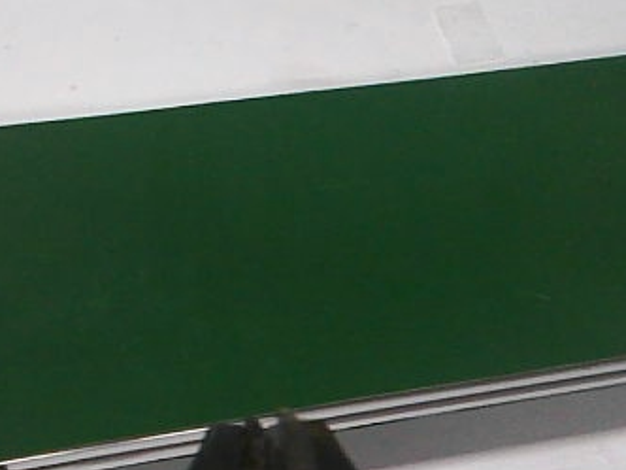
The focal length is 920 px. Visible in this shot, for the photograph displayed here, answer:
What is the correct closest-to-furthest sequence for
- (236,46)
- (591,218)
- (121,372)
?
(121,372), (591,218), (236,46)

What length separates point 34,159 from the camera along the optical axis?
0.375 m

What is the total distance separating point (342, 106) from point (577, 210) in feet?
0.355

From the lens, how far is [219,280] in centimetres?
35.0

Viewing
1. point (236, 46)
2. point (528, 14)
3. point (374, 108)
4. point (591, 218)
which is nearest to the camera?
point (591, 218)

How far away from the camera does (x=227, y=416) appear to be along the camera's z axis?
31.8 cm

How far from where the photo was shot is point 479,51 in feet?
1.767

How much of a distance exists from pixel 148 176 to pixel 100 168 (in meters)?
0.020

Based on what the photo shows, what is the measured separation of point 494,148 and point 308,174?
8.2 cm

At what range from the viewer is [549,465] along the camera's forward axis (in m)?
0.393

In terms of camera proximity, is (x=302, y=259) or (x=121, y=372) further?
(x=302, y=259)

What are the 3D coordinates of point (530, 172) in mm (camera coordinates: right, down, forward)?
(91, -26, 396)

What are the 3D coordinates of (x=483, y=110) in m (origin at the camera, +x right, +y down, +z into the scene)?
(0.075, -0.055, 0.415)

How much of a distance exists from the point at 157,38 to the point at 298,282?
0.226m

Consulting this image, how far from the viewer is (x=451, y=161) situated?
1.298 ft

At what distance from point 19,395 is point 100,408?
29 mm

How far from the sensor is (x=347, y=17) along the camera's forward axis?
545mm

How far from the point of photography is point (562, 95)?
425mm

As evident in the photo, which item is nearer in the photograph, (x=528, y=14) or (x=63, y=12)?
(x=63, y=12)

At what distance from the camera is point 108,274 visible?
0.347 meters

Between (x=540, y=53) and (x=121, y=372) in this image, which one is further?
(x=540, y=53)

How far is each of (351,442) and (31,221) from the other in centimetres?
16.1

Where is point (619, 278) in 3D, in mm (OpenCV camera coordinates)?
(119, 17, 368)
